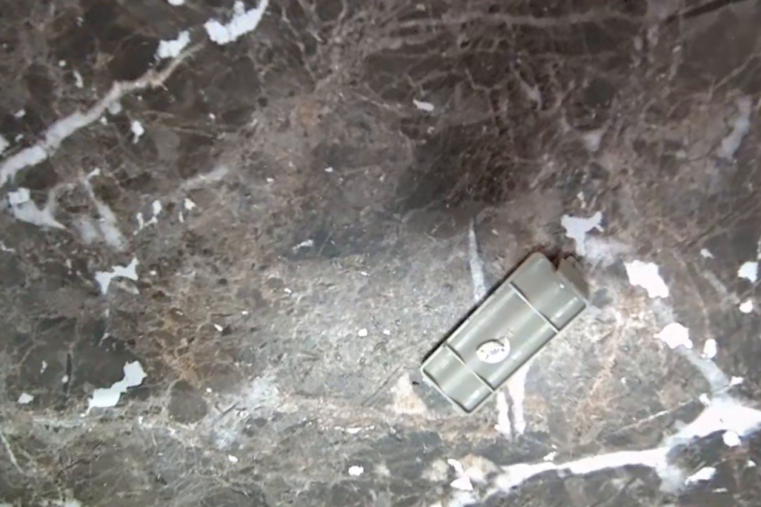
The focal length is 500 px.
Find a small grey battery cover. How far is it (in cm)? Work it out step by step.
Pixel: (536, 302)
Endpoints: (443, 392), (574, 265)
Size in the image = √((574 - 443)² + (392 - 265)²) = 182 px
Real size ≈ 5.9 cm
Depth = focal length × real size / size in the image = 500 × 5.9 / 182 = 16.2 cm
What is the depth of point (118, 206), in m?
0.17
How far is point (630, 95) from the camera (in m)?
0.14
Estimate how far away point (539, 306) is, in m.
0.16
